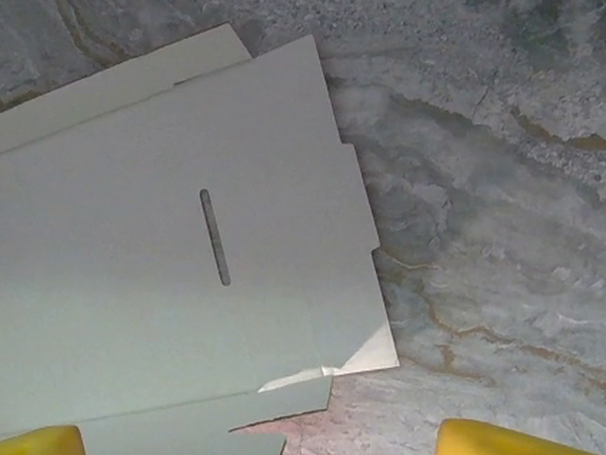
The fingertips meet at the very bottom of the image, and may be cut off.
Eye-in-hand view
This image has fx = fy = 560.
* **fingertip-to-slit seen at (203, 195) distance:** 14.5 cm
